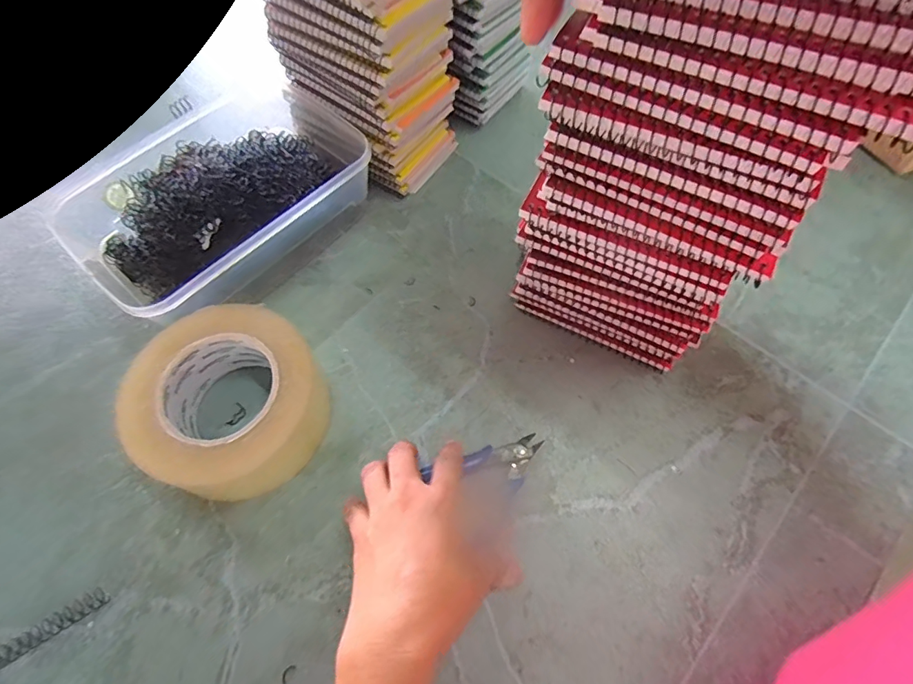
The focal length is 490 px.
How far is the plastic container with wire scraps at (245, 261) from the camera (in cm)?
42.9
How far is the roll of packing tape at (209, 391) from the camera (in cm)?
35.2
